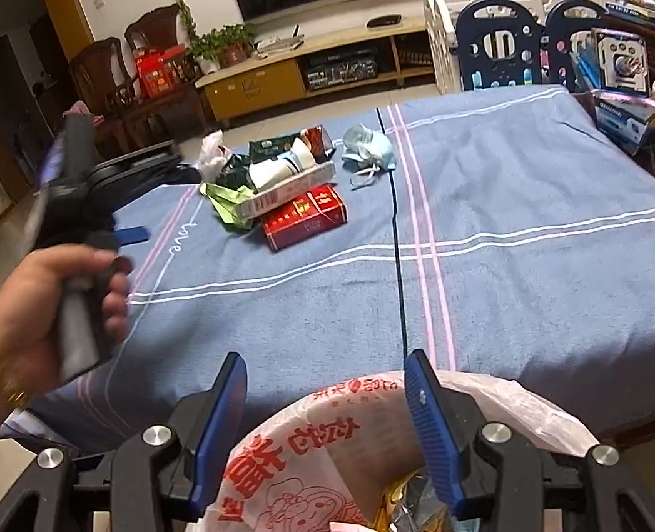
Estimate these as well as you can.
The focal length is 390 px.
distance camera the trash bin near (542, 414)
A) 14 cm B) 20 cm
B
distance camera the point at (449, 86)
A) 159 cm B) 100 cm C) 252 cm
A
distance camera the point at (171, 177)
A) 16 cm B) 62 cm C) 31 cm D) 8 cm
C
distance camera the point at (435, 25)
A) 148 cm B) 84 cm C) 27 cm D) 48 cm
A
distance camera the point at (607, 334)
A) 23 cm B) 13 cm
A
